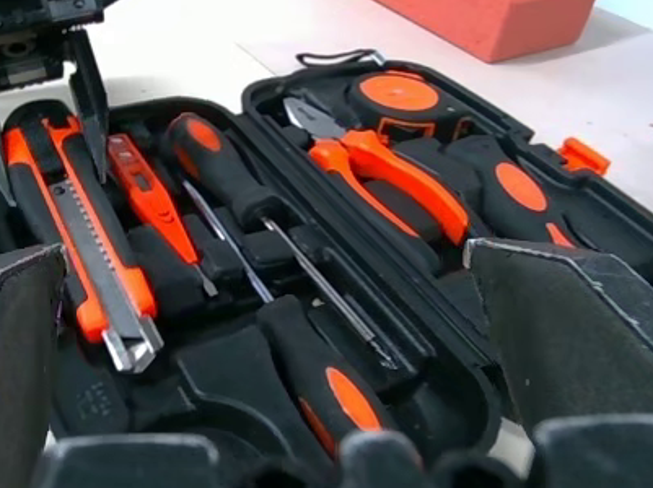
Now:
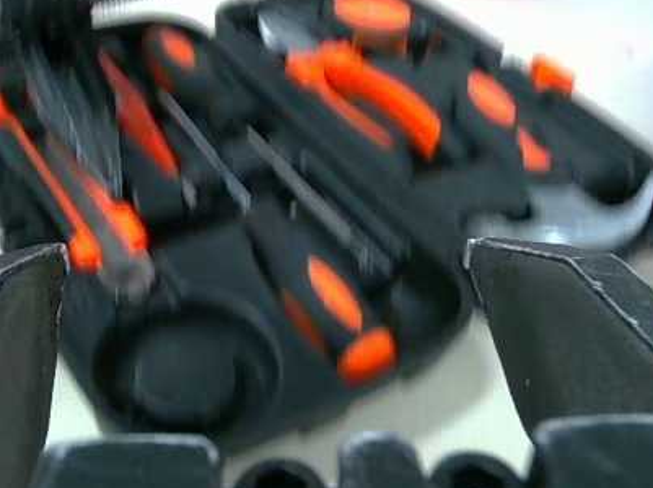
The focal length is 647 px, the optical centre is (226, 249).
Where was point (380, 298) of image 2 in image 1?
[402, 405]
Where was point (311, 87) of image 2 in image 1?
[336, 175]
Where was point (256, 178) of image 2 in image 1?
[277, 271]
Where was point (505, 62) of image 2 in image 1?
[535, 147]
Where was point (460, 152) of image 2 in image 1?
hidden
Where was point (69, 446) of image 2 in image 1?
on the gripper
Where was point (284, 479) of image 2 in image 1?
on the gripper
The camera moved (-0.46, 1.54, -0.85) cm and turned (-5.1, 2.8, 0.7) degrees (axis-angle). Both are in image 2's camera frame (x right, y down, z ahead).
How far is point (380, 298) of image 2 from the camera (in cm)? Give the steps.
In image 1: (402, 405)
Lens distortion: small
With the camera's turn undone = (402, 405) rotated by (5.1, -2.8, -0.7) degrees = (367, 342)
Parallax in y = 342 − 298 = 44 px
Pixels from centre = 342 − 249 = 93 px
Depth = (focal length × move down − pixels from centre × move ahead) / parallax = (647 × 1.54 − 93 × (-0.85)) / 44 = (996.38 − (-79.05)) / 44 = 1075.43 / 44 = 24.4 cm
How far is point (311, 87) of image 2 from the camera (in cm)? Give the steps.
In image 1: (336, 175)
Lens distortion: small
With the camera's turn undone = (336, 175) rotated by (5.1, -2.8, -0.7) degrees = (304, 115)
Parallax in y = 115 − 87 = 28 px
Pixels from centre = 115 − 249 = -134 px
Depth = (focal length × move down − pixels from centre × move ahead) / parallax = (647 × 1.54 − (-134) × (-0.85)) / 28 = (996.38 − 113.9) / 28 = 882.48 / 28 = 31.5 cm
